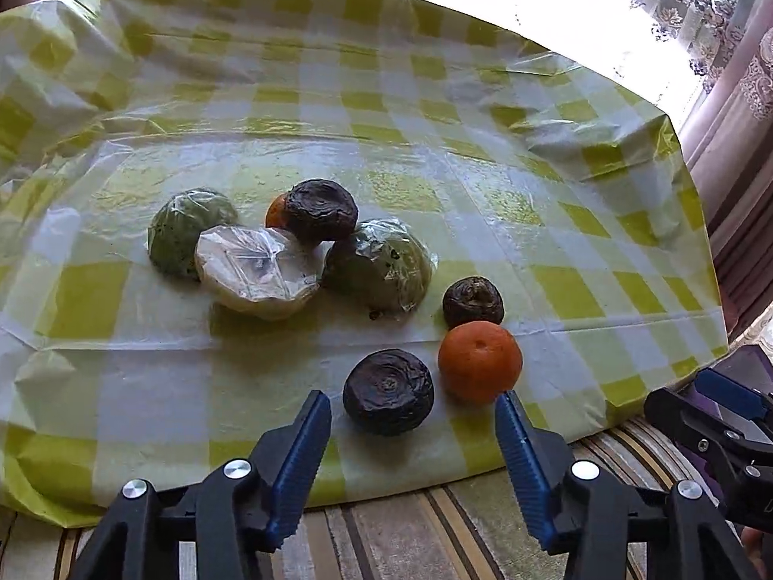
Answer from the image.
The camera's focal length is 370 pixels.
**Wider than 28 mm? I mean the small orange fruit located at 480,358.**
yes

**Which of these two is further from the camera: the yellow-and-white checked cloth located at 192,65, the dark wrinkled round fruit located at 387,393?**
the yellow-and-white checked cloth

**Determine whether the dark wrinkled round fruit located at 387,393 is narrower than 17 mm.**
no

